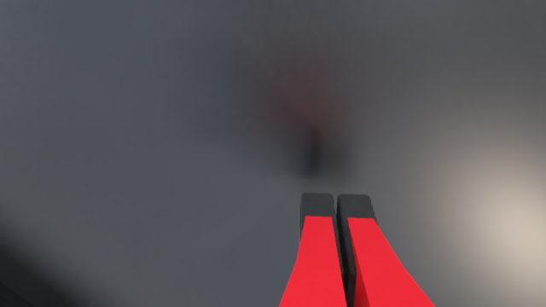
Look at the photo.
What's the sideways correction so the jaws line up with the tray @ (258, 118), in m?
left 0.020
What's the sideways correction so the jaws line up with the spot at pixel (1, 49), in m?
left 0.082
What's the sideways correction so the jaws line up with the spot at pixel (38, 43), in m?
left 0.073
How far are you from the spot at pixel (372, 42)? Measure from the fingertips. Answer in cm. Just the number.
4.4
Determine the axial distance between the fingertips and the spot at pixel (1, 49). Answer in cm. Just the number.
0.8
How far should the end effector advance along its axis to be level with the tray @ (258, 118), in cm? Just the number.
1.2
